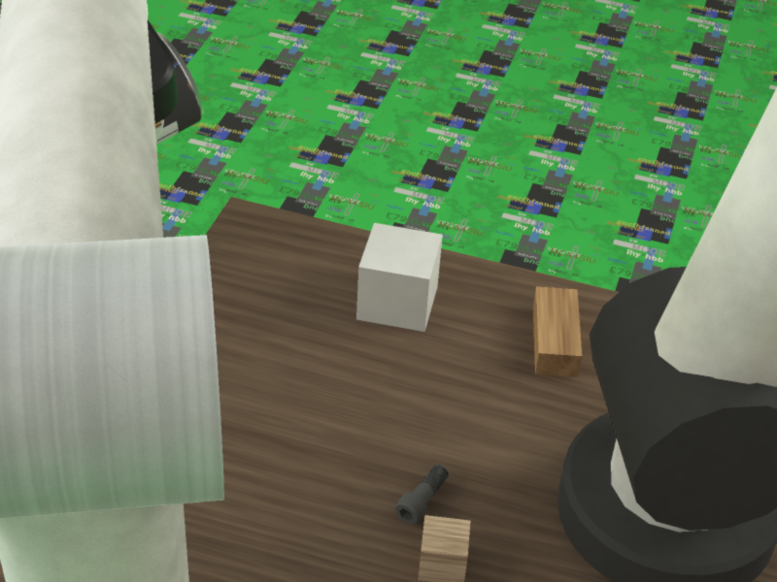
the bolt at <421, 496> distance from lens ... 91.5cm
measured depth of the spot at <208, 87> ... 282.4cm
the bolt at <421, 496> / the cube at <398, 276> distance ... 17.8cm
